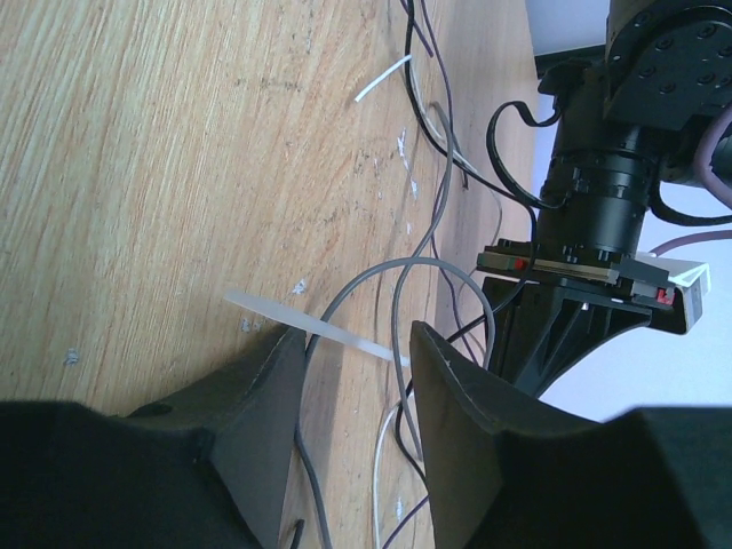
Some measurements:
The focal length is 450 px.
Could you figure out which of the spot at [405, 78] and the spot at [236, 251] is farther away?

the spot at [405, 78]

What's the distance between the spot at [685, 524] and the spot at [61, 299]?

approximately 101 millimeters

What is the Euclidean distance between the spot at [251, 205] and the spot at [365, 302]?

approximately 86 millimeters

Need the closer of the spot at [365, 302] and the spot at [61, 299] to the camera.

the spot at [61, 299]

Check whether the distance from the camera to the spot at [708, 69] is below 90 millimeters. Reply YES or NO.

NO

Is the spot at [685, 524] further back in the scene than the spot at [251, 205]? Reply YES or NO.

NO

